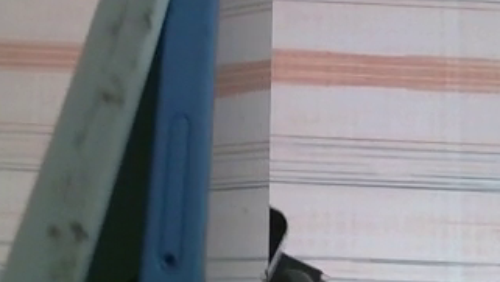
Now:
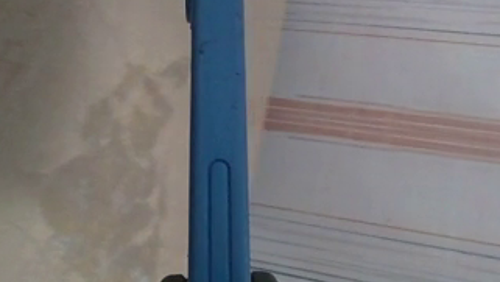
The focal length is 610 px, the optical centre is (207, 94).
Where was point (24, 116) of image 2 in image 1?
out of view
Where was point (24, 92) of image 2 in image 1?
out of view
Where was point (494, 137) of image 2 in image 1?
[60, 54]
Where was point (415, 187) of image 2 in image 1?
[9, 94]
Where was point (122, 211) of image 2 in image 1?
out of view
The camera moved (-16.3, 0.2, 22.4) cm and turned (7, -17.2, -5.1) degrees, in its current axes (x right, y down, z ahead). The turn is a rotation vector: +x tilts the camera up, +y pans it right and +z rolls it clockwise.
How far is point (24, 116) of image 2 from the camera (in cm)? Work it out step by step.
Match in image 1: out of view, so can't triangulate
Depth ≈ 16.0 cm
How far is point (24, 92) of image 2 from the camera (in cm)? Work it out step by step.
Match in image 1: out of view, so can't triangulate
Depth ≈ 15.9 cm
